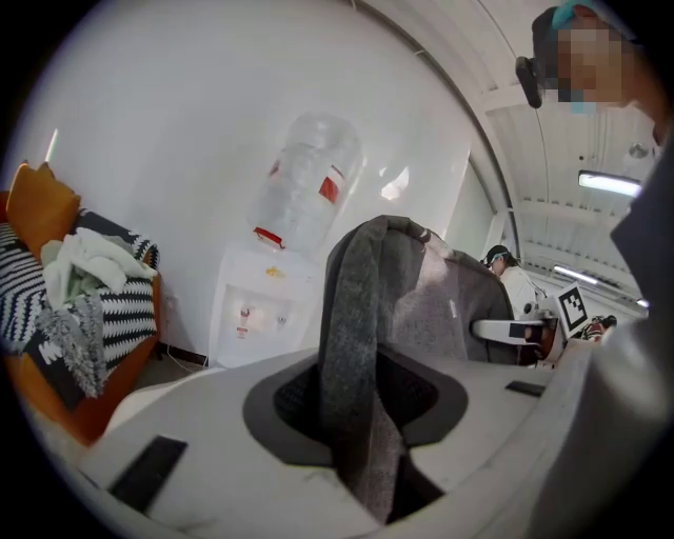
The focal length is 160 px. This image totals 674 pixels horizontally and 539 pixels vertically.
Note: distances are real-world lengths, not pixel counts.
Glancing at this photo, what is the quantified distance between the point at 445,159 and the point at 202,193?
1503 mm

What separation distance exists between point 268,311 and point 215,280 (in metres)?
0.362

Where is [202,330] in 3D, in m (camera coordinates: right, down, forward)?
(-0.683, 0.304, 0.589)

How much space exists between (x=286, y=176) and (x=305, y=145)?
0.106 m

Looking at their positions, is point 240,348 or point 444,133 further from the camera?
point 444,133

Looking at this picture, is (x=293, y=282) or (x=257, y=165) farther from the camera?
(x=257, y=165)

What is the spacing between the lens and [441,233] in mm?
1111

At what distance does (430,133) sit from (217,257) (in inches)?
57.24

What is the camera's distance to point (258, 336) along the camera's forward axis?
0.454 m

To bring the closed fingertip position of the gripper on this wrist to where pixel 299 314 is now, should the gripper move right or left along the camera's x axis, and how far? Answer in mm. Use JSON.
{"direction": "left", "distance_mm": 148}

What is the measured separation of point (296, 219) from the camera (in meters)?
0.434

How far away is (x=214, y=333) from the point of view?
369mm

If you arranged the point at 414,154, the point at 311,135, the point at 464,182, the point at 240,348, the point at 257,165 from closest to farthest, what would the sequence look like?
1. the point at 311,135
2. the point at 240,348
3. the point at 257,165
4. the point at 414,154
5. the point at 464,182

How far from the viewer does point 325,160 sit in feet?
1.320

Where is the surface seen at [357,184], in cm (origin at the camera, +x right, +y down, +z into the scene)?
(6.7, -41.1, 73.2)

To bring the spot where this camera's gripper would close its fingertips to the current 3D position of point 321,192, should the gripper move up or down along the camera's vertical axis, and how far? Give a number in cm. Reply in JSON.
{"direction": "up", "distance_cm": 27.1}

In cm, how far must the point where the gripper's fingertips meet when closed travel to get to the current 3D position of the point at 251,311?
41.1

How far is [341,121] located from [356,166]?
300 mm

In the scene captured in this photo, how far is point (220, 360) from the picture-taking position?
0.392 m

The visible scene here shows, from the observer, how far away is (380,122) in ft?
2.218

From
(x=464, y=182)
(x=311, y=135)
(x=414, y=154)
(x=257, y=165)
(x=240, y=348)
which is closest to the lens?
(x=311, y=135)

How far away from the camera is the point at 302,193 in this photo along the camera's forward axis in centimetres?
40.7

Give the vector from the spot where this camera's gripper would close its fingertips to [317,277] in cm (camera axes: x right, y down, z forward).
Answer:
(-8.6, -2.4, 35.6)

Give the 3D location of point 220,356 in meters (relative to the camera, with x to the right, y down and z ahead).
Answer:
(-0.400, 0.290, 0.398)

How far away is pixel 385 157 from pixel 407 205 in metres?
0.309

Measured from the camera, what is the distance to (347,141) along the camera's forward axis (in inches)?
17.40

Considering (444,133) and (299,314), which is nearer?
(299,314)
